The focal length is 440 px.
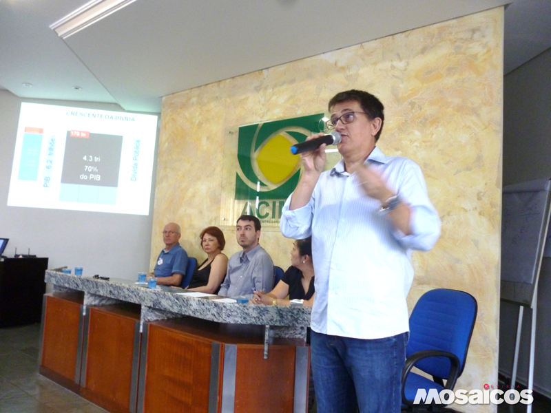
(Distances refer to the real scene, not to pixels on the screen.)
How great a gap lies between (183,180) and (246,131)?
1.07m

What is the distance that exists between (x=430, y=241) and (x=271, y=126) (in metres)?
3.28

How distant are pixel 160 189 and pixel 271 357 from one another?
3.66 metres

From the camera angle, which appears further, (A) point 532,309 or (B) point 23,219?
(B) point 23,219

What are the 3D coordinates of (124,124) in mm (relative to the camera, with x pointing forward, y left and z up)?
(5973, 2073, 1119)

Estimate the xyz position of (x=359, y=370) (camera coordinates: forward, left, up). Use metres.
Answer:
(1.13, -0.22, -0.43)

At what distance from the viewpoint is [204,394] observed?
6.66 ft

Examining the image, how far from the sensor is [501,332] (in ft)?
13.4

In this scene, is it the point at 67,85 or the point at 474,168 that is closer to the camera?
the point at 474,168

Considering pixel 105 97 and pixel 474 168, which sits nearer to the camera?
pixel 474 168

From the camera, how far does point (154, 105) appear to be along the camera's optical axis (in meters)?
5.76

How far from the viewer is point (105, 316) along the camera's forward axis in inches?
110

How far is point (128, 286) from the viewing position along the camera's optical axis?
2.63 meters

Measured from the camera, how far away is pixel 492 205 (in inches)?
117

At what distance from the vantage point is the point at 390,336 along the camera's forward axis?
113 cm

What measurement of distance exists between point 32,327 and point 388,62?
4907mm

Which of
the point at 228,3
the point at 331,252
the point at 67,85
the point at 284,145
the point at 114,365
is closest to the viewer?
the point at 331,252

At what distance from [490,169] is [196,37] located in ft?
8.53

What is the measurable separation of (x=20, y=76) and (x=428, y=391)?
5.44 m

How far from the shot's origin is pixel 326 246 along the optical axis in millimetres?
1268

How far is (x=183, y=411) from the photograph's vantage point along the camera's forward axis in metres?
2.13

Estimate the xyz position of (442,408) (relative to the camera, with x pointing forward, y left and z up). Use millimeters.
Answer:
(2102, -806, -976)

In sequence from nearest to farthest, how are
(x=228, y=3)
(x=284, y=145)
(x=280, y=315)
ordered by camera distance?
(x=280, y=315) → (x=228, y=3) → (x=284, y=145)
